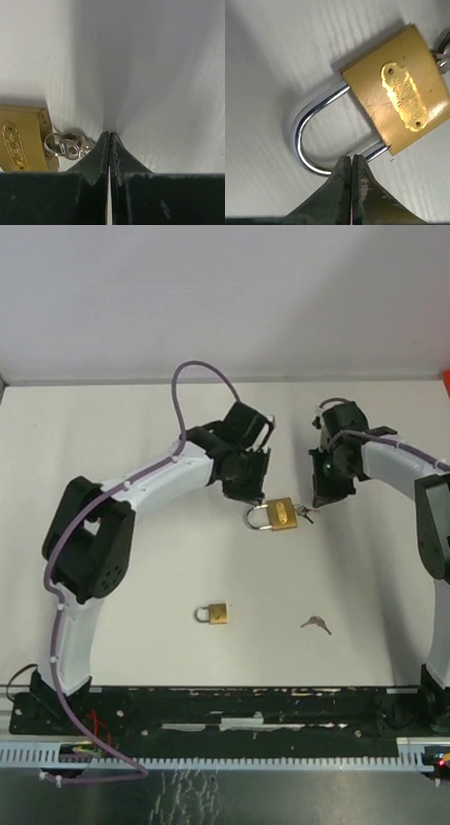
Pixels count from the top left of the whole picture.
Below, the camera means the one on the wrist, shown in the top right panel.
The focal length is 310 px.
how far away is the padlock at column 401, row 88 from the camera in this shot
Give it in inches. 7.0
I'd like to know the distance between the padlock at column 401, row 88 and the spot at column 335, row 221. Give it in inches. 4.6
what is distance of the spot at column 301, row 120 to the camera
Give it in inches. 7.4
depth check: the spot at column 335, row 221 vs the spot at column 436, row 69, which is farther spot at column 436, row 69
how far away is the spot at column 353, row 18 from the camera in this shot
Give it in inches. 6.9
